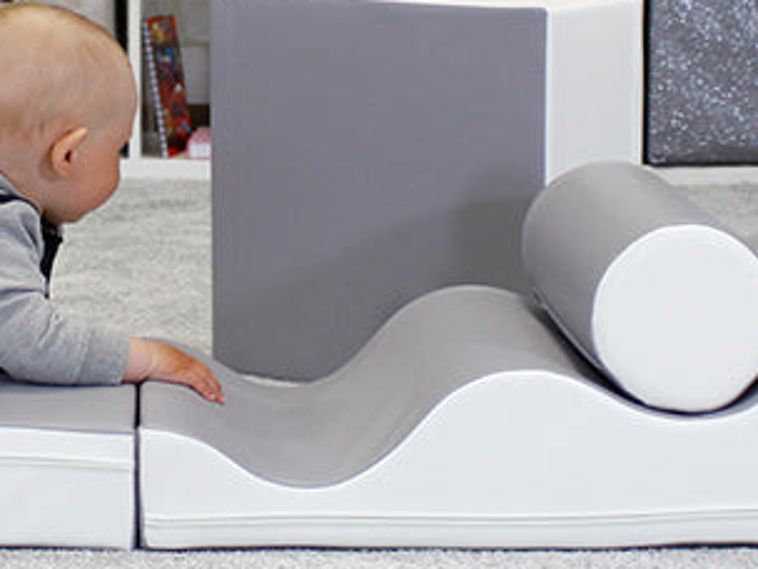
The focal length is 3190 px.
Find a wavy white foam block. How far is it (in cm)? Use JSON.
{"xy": [544, 440], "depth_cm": 333.4}
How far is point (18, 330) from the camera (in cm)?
343.2
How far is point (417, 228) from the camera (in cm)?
401.6
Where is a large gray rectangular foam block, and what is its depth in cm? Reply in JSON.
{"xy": [392, 148], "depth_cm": 401.0}
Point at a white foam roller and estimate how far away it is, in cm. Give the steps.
Pixel: (649, 288)
Opposite edges: (544, 190), (751, 380)
Span in pixels = sqrt((751 - 544)^2 + (380 - 190)^2) = 281 px
Real span: about 29.2 cm
Depth = focal length * real span / span in pixels = 3190 * 29.2 / 281 = 331.5 cm
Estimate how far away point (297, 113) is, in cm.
408.6
